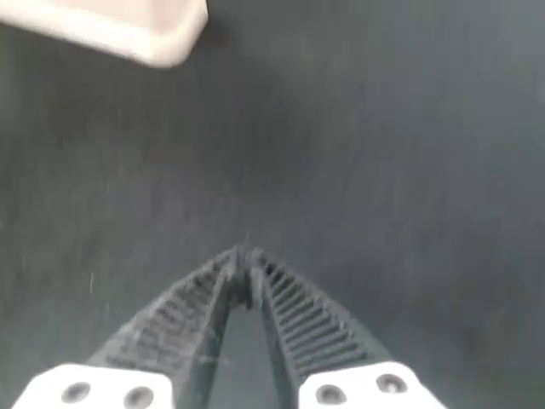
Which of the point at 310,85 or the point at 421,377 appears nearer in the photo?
the point at 421,377

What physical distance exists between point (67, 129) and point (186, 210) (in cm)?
7.8

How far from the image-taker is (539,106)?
249 mm

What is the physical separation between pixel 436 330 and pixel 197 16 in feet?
0.734

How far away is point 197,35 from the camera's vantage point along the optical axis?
239mm

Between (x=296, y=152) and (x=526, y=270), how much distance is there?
140 millimetres

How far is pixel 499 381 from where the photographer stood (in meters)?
0.190

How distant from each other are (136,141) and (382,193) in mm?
139

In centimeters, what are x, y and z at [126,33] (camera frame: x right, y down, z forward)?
(-8.4, -9.8, 23.0)

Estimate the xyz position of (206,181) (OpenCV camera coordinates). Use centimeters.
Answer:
(-3.3, -0.9, 20.7)

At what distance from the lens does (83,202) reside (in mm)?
195

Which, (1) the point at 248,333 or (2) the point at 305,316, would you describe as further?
(1) the point at 248,333

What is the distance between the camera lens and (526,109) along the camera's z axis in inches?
9.70

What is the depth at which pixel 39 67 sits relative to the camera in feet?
0.715

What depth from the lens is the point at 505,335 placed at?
0.198 m

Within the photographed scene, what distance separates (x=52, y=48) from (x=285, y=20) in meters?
0.141

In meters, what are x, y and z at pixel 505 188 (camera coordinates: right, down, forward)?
(0.138, -0.006, 0.226)

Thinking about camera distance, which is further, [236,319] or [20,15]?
[20,15]

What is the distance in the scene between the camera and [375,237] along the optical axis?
0.208 m

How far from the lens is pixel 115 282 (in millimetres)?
184

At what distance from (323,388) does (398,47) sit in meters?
0.234

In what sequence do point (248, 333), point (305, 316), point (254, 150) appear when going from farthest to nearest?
point (254, 150) > point (248, 333) > point (305, 316)

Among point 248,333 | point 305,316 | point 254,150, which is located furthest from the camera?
point 254,150
